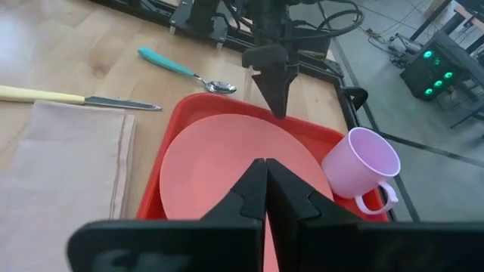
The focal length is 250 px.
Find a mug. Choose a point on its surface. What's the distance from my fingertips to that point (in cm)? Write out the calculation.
Where the fingertips would meet: at (264, 177), depth ≈ 10.9 cm
Mug: at (360, 163), depth ≈ 33.6 cm
Forward = object depth - fingertip depth = 33.6 - 10.9 = 22.7 cm
Right of the fingertips ≈ 15.3 cm
Down from the fingertips ≈ 2.0 cm
Straight-line distance = sqrt(forward^2 + right^2 + down^2) = sqrt(22.7^2 + 15.3^2 + 2.0^2) = 27.4 cm
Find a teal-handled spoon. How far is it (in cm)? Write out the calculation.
Position in the image: (217, 87)
Edges: (138, 52), (231, 93)
Size in pixels = sqrt((231 - 138)^2 + (93 - 52)^2) = 102 px
Physical size ≈ 18.5 cm
Distance from the camera = focal length * physical size / size in pixels = 250 * 18.5 / 102 = 45.3 cm
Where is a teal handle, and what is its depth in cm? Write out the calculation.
Position in the image: (148, 54)
Edges: (138, 49), (191, 76)
Size in pixels = sqrt((191 - 138)^2 + (76 - 49)^2) = 59 px
Physical size ≈ 10.7 cm
Distance from the camera = focal length * physical size / size in pixels = 250 * 10.7 / 59 = 45.3 cm
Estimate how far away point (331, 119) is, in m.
0.54
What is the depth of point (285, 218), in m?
0.07
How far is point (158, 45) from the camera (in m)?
0.50
